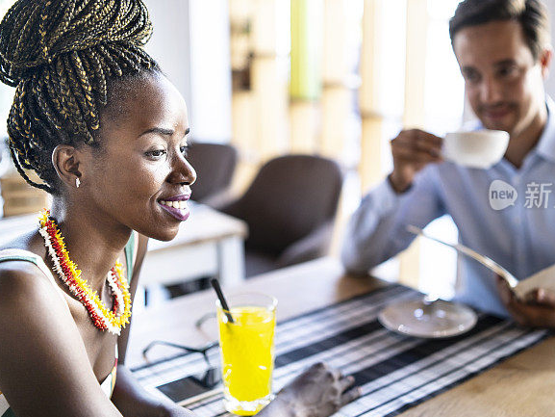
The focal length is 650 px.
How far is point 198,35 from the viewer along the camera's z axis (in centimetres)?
382

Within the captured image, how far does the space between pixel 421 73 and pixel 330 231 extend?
847 mm

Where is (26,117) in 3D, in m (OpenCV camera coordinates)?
(-0.27, -0.10, 0.71)

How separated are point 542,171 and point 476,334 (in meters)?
0.42

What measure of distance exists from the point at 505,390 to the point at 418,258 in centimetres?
184

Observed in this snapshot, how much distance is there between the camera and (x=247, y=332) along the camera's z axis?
3.11ft

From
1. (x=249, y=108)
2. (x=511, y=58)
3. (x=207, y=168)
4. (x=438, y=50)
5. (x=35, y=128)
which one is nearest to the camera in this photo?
(x=35, y=128)

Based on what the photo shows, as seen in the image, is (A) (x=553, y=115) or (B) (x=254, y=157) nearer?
(A) (x=553, y=115)

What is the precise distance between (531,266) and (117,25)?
108 cm

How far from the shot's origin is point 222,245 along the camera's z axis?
198cm

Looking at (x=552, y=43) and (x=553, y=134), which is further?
(x=552, y=43)

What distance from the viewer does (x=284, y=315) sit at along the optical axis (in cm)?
125

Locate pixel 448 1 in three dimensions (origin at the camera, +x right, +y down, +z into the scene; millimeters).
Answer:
(654, -791, 2435)

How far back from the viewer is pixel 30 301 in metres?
0.64

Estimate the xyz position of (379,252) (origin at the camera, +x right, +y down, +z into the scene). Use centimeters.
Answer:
(23, 10, 147)

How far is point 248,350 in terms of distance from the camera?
0.94 m

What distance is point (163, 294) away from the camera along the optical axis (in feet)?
10.4

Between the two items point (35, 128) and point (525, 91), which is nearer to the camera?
point (35, 128)

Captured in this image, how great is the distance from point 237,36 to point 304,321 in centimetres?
291

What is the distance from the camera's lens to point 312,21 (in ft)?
11.1

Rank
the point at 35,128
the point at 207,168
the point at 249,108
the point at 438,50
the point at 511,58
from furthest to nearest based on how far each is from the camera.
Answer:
the point at 249,108 → the point at 207,168 → the point at 438,50 → the point at 511,58 → the point at 35,128

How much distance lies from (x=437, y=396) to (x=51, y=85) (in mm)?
668

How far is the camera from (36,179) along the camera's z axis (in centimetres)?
77
